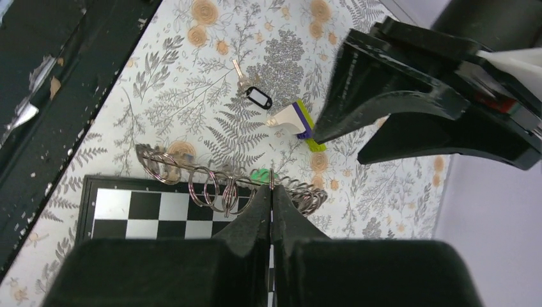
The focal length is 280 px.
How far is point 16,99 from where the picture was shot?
30.6 cm

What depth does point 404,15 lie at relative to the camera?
63.4cm

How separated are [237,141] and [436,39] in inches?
12.57

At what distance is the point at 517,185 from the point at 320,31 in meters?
0.521

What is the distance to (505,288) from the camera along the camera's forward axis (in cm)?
52.1

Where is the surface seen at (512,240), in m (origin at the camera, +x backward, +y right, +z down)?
(-0.542, 0.474, 0.167)

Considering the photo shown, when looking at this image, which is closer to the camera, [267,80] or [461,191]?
[267,80]

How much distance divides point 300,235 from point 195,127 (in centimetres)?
34.7

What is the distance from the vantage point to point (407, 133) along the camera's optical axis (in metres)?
0.219

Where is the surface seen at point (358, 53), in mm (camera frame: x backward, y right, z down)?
(-183, 56, -69)

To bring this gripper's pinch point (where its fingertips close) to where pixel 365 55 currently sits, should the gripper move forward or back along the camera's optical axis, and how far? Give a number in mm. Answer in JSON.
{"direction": "forward", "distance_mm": 32}

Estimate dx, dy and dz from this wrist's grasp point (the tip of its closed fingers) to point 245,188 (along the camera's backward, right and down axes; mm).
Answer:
(-263, -41, 30)

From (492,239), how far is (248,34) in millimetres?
631

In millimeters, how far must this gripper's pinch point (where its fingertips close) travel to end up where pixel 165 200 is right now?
256

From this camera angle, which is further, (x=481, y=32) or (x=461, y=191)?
(x=461, y=191)

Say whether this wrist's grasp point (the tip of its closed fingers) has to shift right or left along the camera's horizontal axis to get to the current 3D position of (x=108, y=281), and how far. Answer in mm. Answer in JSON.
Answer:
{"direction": "left", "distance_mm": 18}

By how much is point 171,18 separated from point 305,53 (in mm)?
226

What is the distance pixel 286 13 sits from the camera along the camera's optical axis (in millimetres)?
476

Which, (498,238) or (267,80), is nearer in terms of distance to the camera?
(267,80)

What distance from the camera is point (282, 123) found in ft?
1.413

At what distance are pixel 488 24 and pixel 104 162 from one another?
1.284ft

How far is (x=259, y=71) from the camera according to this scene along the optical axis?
0.449 metres

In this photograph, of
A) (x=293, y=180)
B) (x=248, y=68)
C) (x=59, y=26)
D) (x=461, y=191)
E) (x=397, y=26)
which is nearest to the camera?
(x=397, y=26)

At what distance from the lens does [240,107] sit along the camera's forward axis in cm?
43.2

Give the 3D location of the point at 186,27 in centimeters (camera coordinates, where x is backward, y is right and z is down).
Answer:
(-39.7, -12.5, -18.6)

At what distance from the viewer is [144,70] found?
37.0cm

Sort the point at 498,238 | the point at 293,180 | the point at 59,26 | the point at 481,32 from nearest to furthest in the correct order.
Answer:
the point at 481,32 < the point at 59,26 < the point at 293,180 < the point at 498,238
